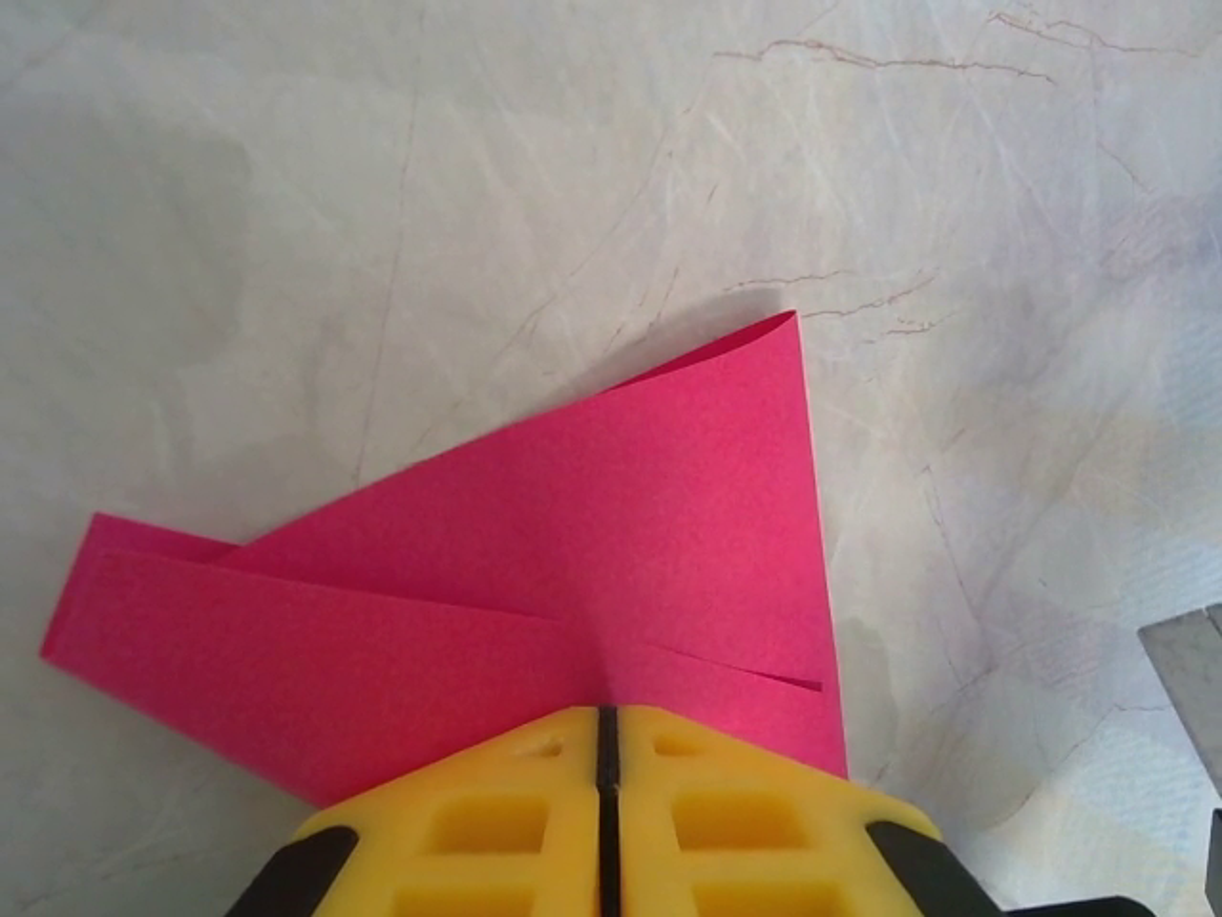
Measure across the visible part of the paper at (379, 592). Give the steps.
Actual size ~ 8.8 cm
Edges: (49, 630), (820, 543)
Size in the image = sqrt((820 - 49)**2 + (630 - 543)**2) = 776 px
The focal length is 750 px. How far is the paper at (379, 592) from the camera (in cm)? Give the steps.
Depth = focal length * actual size / size in the image = 750 * 8.8 / 776 = 8.5 cm
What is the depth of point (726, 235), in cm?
8.8
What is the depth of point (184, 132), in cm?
5.5
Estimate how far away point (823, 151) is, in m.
0.094
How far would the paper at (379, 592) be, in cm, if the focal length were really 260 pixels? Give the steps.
Depth = focal length * actual size / size in the image = 260 * 8.8 / 776 = 2.9 cm
